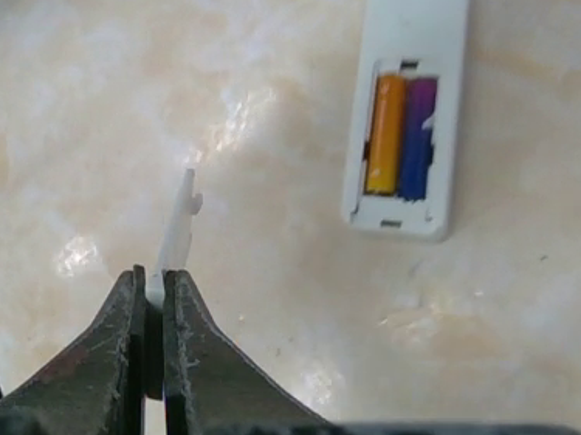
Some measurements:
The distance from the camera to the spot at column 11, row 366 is 28.6cm.
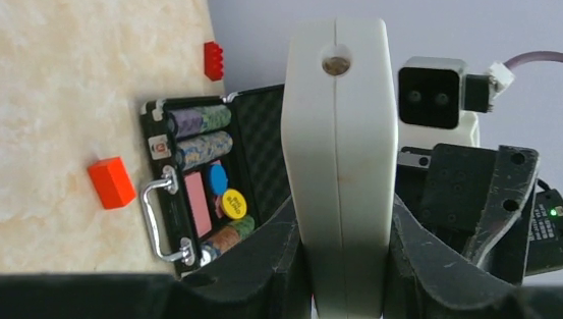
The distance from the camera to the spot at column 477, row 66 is 79.6cm.
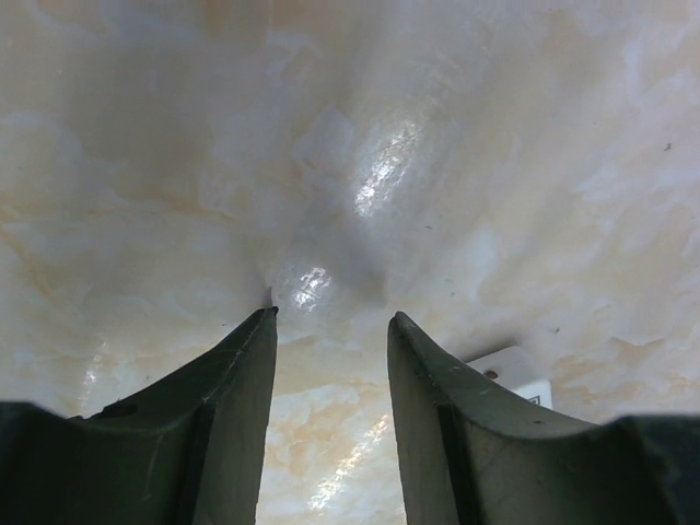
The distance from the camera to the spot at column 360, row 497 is 21.3cm.
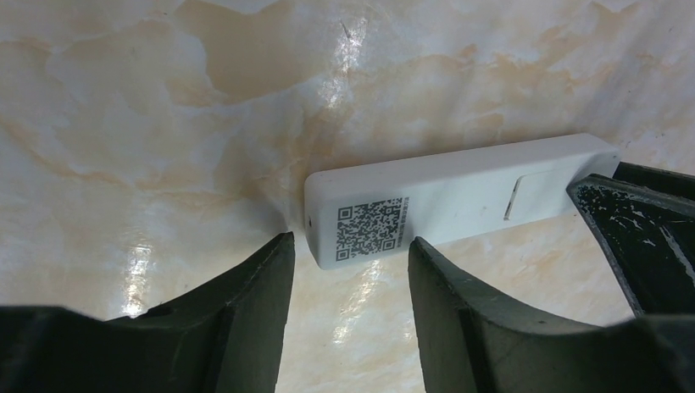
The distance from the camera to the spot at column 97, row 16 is 9.2cm.
